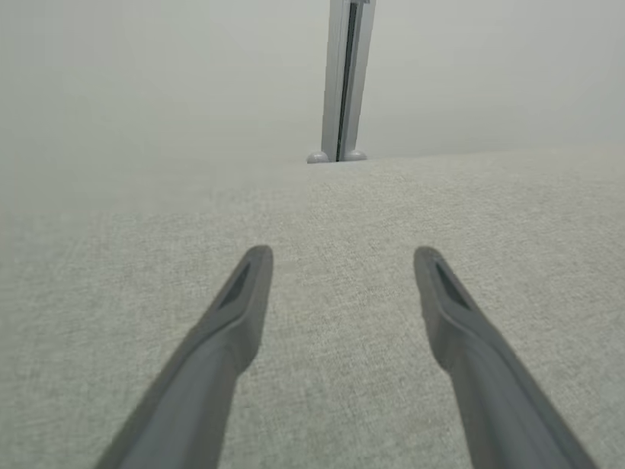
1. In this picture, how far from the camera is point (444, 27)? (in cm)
Around 56.1 centimeters.
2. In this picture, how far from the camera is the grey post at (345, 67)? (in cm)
Around 58.5 centimeters.
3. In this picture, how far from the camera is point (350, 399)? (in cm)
Around 14.6 centimeters.
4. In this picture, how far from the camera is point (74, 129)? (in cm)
Around 54.2 centimeters.
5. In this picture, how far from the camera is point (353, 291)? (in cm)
Around 19.3 centimeters.
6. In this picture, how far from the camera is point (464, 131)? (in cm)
Around 67.8 centimeters.
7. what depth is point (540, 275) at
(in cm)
Around 20.4 centimeters.
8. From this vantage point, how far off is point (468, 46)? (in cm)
Around 58.4 centimeters.
